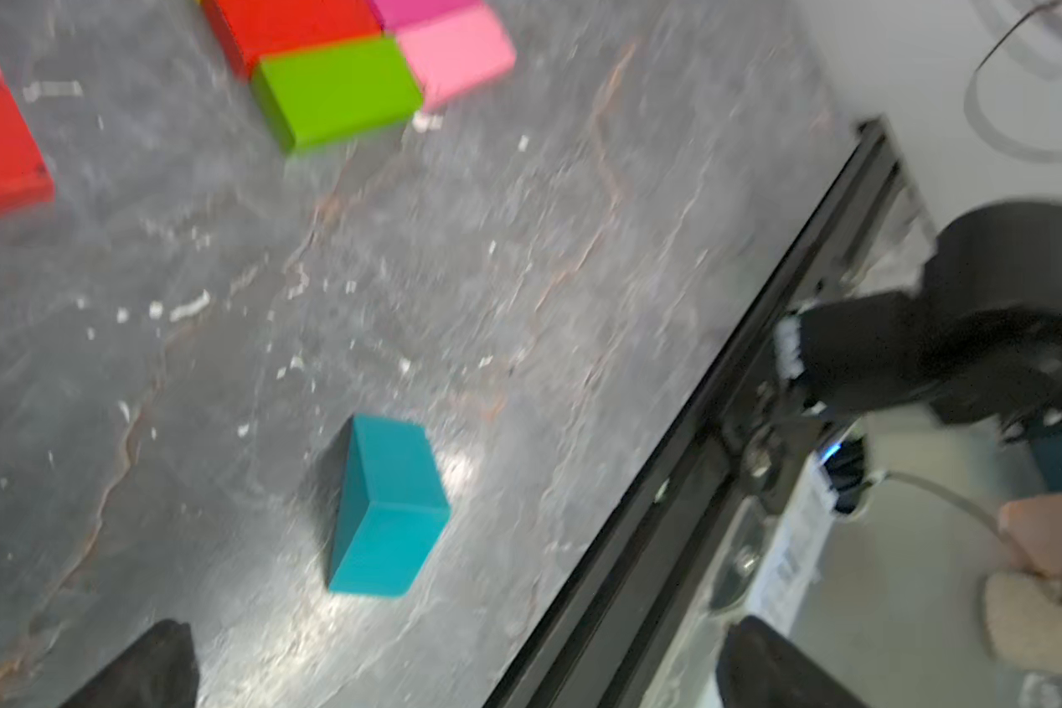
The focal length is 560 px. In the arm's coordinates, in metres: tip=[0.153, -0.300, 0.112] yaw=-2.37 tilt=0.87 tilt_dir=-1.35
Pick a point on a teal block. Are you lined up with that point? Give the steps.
Teal block: at (395, 505)
Going straight down, the gripper lands at: (280, 560)
Error right in the picture ≈ 0.027 m
Error up in the picture ≈ 0.017 m
Picture right, in the arm's axes = (cos(yaw), sin(yaw)) = (cos(-2.37), sin(-2.37)) = (-0.717, -0.697)
Picture up, in the arm's axes = (-sin(yaw), cos(yaw)) = (0.697, -0.717)
Move = error right × picture right + error up × picture up = 0.027 × (-0.717, -0.697) + 0.017 × (0.697, -0.717) = (-0.008, -0.031) m
Target = tip + move = (0.153, -0.300) + (-0.008, -0.031) = (0.145, -0.331) m
Length of the move = √((-0.008)² + (-0.031)²) = 0.032 m
Lined up (within 0.02 m)? 0.032 ≥ 0.02, so no
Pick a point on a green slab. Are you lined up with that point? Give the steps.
Green slab: at (328, 94)
Going straight down, the gripper lands at: (280, 560)
Error right in the picture ≈ 0.003 m
Error up in the picture ≈ 0.155 m
Picture right, in the arm's axes = (cos(yaw), sin(yaw)) = (cos(-2.37), sin(-2.37)) = (-0.717, -0.697)
Picture up, in the arm's axes = (-sin(yaw), cos(yaw)) = (0.697, -0.717)
Move = error right × picture right + error up × picture up = 0.003 × (-0.717, -0.697) + 0.155 × (0.697, -0.717) = (0.106, -0.113) m
Target = tip + move = (0.153, -0.300) + (0.106, -0.113) = (0.259, -0.413) m
Length of the move = √(0.106² + (-0.113)²) = 0.155 m
Lined up (within 0.02 m)? 0.155 ≥ 0.02, so no
